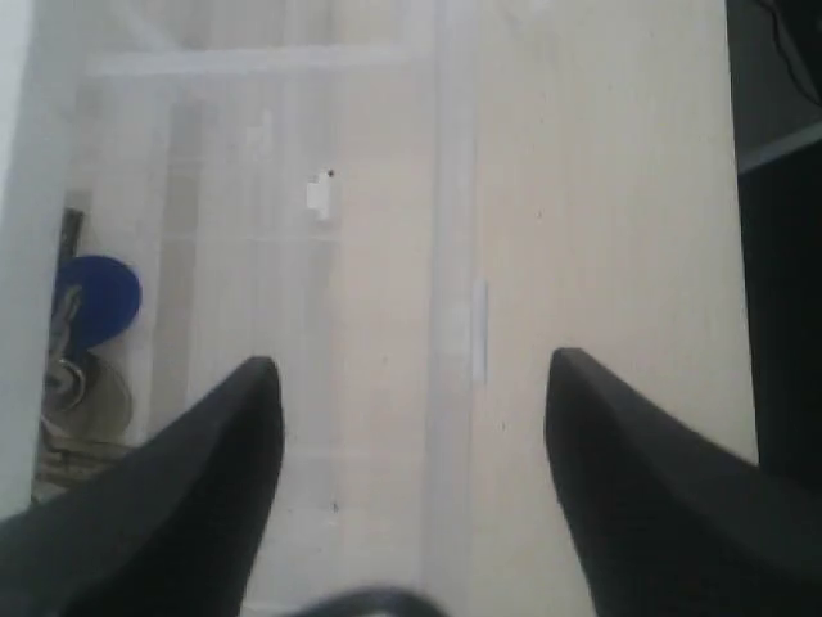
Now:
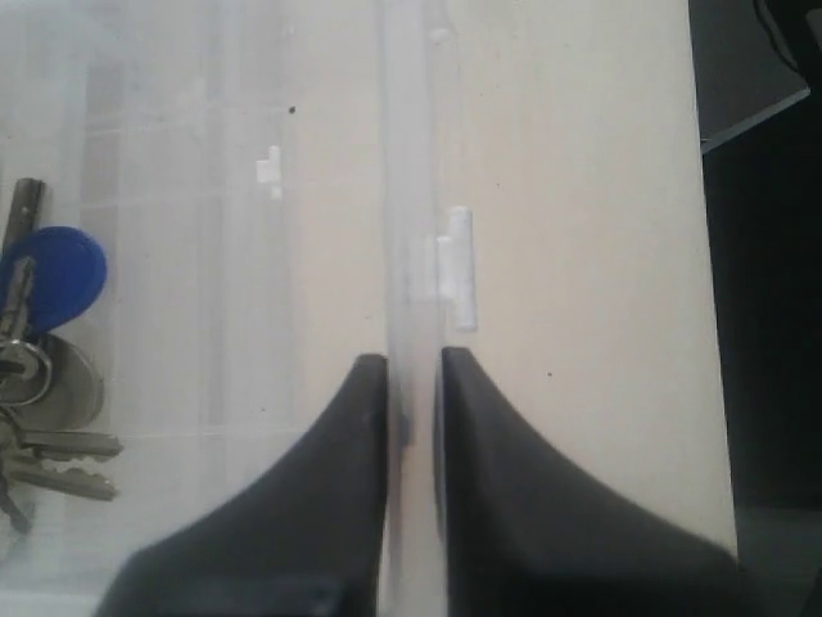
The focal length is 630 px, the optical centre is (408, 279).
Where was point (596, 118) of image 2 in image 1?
[647, 159]
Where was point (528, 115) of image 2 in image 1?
[580, 151]
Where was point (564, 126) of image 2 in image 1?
[615, 164]
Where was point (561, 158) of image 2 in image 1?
[611, 196]
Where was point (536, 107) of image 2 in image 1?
[588, 144]
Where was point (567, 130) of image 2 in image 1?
[617, 168]
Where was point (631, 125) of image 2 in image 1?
[680, 168]
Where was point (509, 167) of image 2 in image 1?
[559, 201]
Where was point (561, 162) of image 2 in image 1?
[611, 200]
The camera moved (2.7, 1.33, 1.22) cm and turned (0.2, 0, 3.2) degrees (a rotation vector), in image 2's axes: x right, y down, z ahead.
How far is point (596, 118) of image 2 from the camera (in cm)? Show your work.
Same point in image 1: (647, 159)
Lens distortion: small
Corrected for the turn = (647, 159) rotated by (-0.2, 0, -3.2) degrees = (640, 148)
Shift in x = 640 - 596 = 44 px
Pixels from centre = 640 - 408 = 232 px
Depth = (focal length × move right - pixels from centre × move ahead) / shift = (630 × 2.7 - 232 × 1.22) / 44 = (1701 - 283.04) / 44 = 1417.96 / 44 = 32.2 cm
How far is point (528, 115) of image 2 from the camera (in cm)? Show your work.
Same point in image 1: (580, 151)
Lens distortion: small
Corrected for the turn = (580, 151) rotated by (-0.2, 0, -3.2) degrees = (573, 144)
Shift in x = 573 - 528 = 45 px
Pixels from centre = 573 - 408 = 165 px
Depth = (focal length × move right - pixels from centre × move ahead) / shift = (630 × 2.7 - 165 × 1.22) / 45 = (1701 - 201.3) / 45 = 1499.7 / 45 = 33.3 cm
